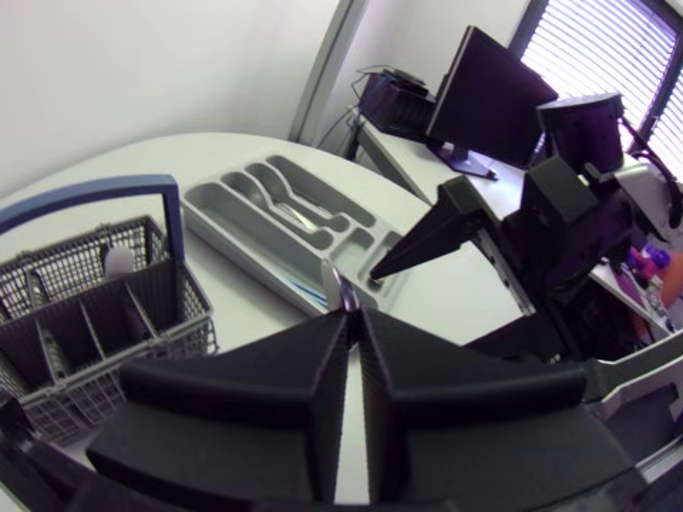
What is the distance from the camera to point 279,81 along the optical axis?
0.976m

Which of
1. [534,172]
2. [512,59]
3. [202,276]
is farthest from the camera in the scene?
[512,59]

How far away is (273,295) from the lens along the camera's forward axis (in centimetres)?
45.1

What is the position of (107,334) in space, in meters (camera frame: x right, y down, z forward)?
(-0.234, 0.083, 0.254)

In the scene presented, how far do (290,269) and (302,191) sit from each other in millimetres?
226

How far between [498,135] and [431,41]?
983 millimetres

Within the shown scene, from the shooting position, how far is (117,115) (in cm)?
52.4

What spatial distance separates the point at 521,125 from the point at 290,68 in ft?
3.277

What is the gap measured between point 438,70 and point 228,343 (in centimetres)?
203.2

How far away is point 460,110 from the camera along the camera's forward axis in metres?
1.039

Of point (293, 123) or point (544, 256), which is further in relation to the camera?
point (293, 123)

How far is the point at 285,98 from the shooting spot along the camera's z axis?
1.072m

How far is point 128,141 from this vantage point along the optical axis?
0.596 meters

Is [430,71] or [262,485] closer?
[262,485]

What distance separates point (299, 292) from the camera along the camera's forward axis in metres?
0.410

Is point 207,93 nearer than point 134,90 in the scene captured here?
No

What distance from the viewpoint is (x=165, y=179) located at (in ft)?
0.719

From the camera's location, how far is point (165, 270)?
0.931ft

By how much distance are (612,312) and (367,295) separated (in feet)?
5.572

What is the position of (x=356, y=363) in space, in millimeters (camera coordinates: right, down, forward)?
(19, 142, 409)

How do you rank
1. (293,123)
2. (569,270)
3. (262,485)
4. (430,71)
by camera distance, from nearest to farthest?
(262,485) → (569,270) → (293,123) → (430,71)

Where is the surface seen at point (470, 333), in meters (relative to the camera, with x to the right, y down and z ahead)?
(0.226, 0.141, 0.530)

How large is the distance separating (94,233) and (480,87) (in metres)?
1.218
